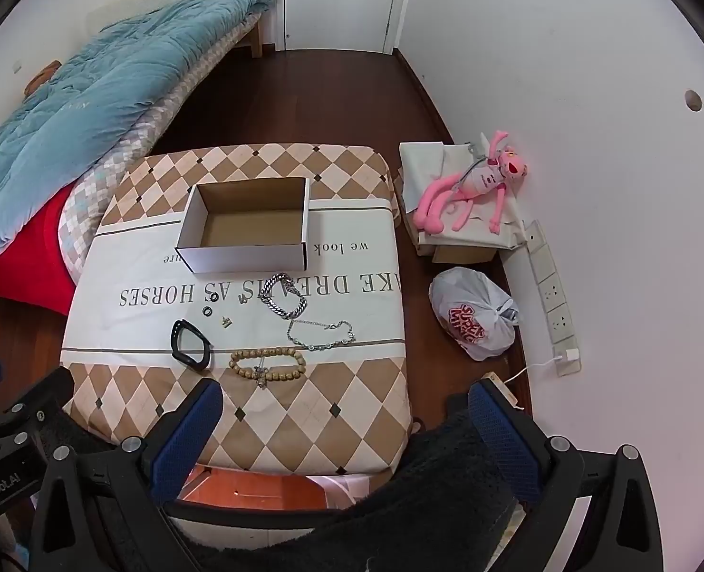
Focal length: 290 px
Seen from the camera, the surface at (248, 293) lies at a depth of 0.393 m.
In this photo, of the surface at (376, 116) and the surface at (410, 275), the more distant one is the surface at (376, 116).
The camera depth at the surface at (540, 211) is 0.692 m.
